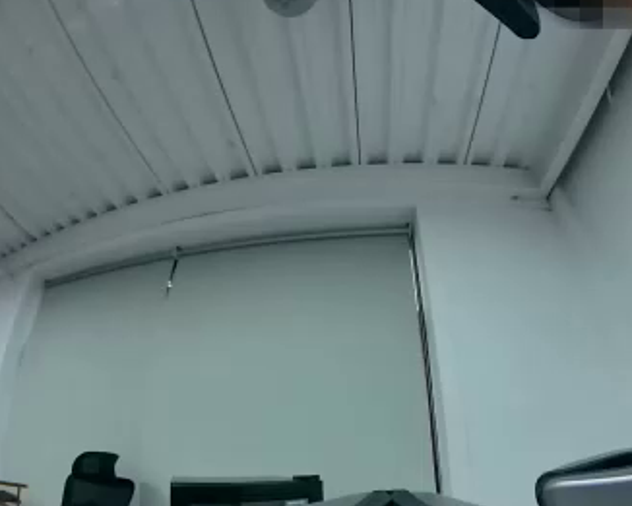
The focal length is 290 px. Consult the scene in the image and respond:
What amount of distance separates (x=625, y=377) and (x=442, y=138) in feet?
5.856

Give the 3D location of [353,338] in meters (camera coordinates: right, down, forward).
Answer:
(0.204, 0.473, 1.596)

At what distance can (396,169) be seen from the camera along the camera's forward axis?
6.486 feet

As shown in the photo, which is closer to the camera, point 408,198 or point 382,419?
point 382,419

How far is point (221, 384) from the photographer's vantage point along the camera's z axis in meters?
1.587

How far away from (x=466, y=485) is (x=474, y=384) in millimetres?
474

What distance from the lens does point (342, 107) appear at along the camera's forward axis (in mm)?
1734

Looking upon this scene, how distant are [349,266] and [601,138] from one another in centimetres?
174.1

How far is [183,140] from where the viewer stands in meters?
1.941

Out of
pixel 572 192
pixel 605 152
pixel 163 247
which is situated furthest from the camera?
pixel 163 247

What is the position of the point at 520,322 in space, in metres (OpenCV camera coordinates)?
(1.068, 0.315, 1.275)

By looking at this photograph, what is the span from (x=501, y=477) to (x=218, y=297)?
193.5 cm

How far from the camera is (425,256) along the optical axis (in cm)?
162.2

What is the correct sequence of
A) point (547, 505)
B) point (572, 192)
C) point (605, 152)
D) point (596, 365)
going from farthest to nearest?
1. point (572, 192)
2. point (605, 152)
3. point (596, 365)
4. point (547, 505)

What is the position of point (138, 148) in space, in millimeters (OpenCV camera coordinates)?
(-1177, -738, 1958)

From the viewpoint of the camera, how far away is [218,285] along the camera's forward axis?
2015mm

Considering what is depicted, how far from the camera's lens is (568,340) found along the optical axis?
1.158 metres

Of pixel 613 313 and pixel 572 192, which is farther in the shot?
pixel 572 192

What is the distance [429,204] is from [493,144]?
0.598 meters

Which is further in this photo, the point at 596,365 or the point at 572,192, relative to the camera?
the point at 572,192

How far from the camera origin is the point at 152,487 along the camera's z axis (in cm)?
129.0

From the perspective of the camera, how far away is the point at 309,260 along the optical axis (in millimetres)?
1985

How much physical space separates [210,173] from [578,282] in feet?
8.297
